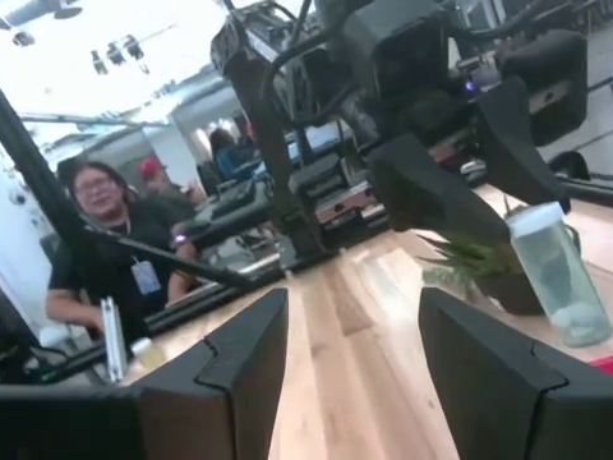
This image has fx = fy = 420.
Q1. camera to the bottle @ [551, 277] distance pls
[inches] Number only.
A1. 7.0

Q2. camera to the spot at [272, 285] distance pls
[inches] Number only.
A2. 30.6

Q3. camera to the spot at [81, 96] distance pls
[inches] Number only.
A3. 138.1

